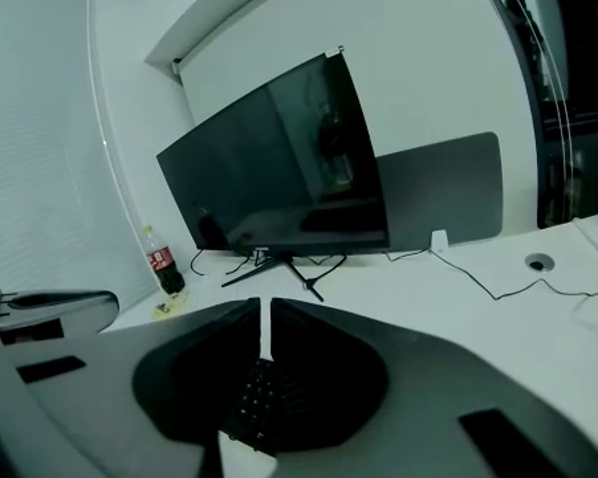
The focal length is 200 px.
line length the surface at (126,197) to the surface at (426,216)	988 millimeters.
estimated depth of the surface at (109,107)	477 millimeters.
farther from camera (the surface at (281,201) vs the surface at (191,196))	The surface at (191,196).
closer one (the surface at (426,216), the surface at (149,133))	The surface at (426,216).
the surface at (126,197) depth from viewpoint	603 millimeters.
